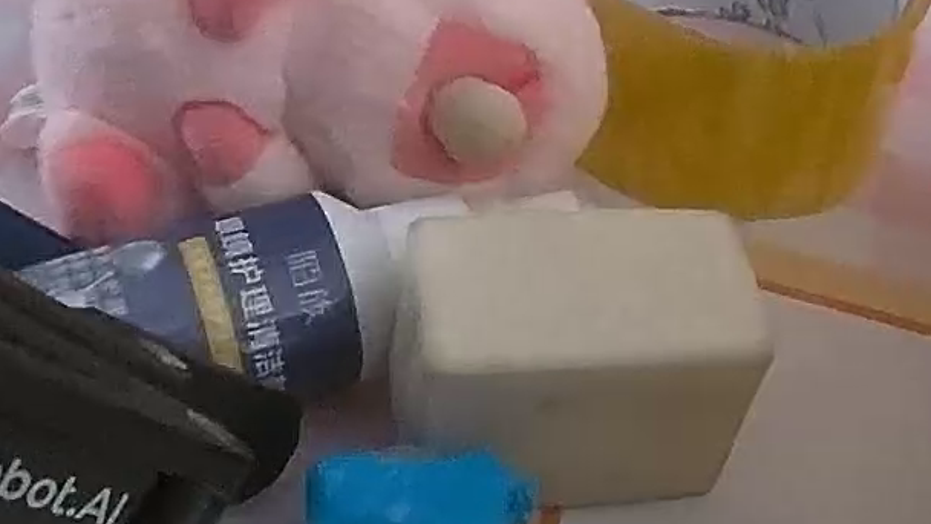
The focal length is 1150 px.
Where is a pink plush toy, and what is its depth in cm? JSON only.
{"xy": [254, 17], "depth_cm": 18.0}
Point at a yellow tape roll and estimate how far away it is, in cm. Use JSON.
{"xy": [757, 9], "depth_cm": 27.8}
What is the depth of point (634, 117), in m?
0.220
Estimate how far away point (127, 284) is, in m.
0.172
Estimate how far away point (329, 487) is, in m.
0.152
